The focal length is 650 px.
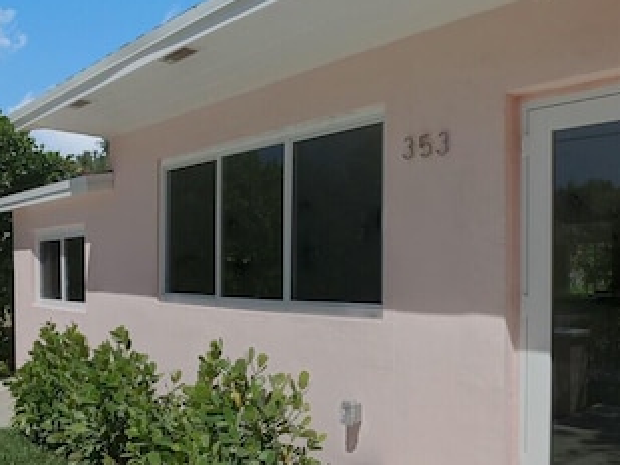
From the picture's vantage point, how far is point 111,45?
5599 millimetres

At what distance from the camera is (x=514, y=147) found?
12.3 feet

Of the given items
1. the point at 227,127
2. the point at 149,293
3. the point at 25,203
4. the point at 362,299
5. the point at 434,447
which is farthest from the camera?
the point at 25,203

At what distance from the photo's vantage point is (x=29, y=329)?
11170mm

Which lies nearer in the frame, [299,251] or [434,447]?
[434,447]

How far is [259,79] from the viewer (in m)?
5.65

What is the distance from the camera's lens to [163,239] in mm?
7461

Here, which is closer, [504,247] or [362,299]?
[504,247]

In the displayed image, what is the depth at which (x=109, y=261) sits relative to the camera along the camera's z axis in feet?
27.8

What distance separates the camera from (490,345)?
12.5 feet

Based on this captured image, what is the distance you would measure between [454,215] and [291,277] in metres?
1.94

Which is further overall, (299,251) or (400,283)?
(299,251)

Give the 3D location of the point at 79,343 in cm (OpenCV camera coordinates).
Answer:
(-233, 115, 717)

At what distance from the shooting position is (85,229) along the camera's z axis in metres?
9.22

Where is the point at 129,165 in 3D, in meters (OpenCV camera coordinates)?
(-2.10, -0.81, 8.17)

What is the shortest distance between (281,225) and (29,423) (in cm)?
374

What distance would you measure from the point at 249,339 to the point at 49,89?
3.18 meters

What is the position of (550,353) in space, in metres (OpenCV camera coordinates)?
(1.40, 0.71, 3.61)

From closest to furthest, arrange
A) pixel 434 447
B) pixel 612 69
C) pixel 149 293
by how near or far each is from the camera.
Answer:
pixel 612 69 < pixel 434 447 < pixel 149 293

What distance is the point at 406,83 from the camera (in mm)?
4415

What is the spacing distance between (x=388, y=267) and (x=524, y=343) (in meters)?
1.17

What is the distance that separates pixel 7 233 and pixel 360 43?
962cm

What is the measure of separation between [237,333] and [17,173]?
7774mm
